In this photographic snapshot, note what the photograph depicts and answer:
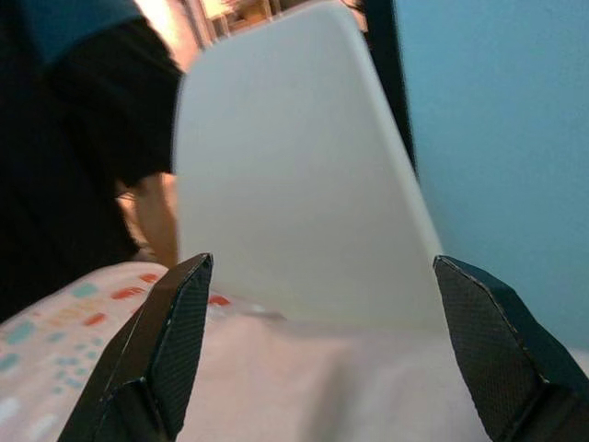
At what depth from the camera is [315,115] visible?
324 millimetres

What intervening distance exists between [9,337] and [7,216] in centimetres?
59.3

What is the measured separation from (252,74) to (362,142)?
0.13m

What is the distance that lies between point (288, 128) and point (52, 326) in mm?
297

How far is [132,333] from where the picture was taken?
0.07m

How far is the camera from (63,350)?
1.029ft

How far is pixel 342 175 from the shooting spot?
322 mm

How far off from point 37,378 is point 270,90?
301 mm

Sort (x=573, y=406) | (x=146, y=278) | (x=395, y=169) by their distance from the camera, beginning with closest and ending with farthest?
1. (x=573, y=406)
2. (x=395, y=169)
3. (x=146, y=278)

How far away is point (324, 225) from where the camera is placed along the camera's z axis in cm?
34.7

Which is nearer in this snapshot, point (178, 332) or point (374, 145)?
point (178, 332)

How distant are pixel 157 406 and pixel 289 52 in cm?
31.2

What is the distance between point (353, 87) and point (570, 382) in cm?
27.5

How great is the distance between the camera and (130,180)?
844 mm

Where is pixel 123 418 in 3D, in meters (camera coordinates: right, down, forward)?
(-0.029, 0.035, 0.064)

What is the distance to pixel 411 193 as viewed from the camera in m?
0.30

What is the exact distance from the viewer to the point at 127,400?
0.210 ft

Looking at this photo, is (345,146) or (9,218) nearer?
(345,146)

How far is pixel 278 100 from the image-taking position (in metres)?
0.34

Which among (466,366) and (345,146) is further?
(345,146)

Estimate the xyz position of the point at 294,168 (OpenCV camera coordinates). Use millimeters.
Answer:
(0, -45, 349)

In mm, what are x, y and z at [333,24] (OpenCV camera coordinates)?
(32, -157, 304)

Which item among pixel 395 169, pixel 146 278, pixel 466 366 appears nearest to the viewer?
pixel 466 366
